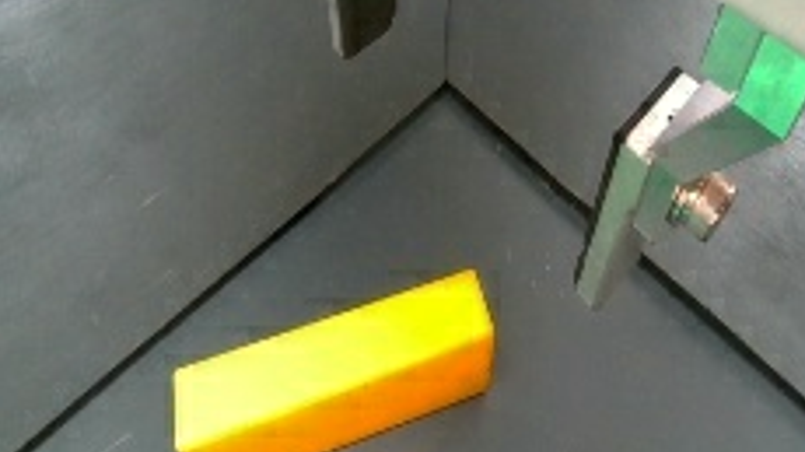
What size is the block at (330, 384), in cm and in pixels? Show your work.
True span: about 14.8 cm
Edges: (177, 439), (491, 328)
Span in the image = sqrt((491 - 177)^2 + (439 - 328)^2) = 333 px
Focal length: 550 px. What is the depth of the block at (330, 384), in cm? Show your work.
Depth = focal length * true span / span in the image = 550 * 14.8 / 333 = 24.4 cm
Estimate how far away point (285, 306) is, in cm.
33.1
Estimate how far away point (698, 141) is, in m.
0.103
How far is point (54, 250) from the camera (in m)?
0.286
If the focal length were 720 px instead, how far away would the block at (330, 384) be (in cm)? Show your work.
Depth = focal length * true span / span in the image = 720 * 14.8 / 333 = 32.0 cm
